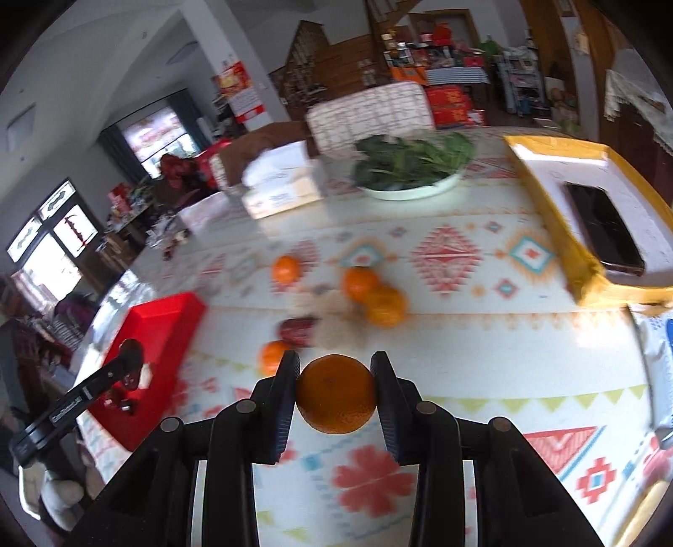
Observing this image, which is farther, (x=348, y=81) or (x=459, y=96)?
(x=348, y=81)

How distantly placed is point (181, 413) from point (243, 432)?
0.237m

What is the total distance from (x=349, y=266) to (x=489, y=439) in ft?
0.781

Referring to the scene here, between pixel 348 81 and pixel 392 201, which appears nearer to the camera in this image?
pixel 392 201

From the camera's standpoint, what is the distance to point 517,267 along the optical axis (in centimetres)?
19.5

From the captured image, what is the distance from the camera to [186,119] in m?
5.022

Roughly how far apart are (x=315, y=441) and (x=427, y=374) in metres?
0.097

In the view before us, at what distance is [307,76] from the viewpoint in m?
2.916

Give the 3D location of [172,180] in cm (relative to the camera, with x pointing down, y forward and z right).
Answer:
(-156.5, 291.2, -227.3)

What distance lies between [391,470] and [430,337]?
105mm

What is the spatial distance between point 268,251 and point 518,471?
37.8 centimetres

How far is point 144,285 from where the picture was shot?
544 millimetres

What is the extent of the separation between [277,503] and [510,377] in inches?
7.55

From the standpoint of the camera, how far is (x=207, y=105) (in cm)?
513.4

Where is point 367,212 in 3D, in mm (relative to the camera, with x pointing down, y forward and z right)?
(-107, 344, 48)

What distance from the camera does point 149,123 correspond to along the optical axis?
13.449ft

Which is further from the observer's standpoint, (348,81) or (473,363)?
(348,81)

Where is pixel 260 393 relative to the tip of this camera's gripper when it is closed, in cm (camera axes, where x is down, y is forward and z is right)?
(0.1, -4.4, -2.7)

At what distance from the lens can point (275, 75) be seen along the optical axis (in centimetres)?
261.6

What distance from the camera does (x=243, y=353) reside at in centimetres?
25.5

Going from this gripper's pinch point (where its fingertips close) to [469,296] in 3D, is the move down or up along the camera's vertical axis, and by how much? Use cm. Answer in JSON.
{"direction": "up", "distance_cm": 3.1}

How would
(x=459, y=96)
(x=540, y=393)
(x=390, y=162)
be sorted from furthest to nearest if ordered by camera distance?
(x=459, y=96), (x=390, y=162), (x=540, y=393)

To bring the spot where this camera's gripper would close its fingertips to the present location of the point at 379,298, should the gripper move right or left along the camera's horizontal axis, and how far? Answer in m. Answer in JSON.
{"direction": "right", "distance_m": 0.035}

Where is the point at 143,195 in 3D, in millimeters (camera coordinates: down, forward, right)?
(-1384, 2833, -2747)

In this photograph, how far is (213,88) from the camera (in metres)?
4.707

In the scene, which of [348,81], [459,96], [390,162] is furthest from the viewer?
[348,81]

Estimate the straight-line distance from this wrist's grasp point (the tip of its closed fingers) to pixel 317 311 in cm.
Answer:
10.1
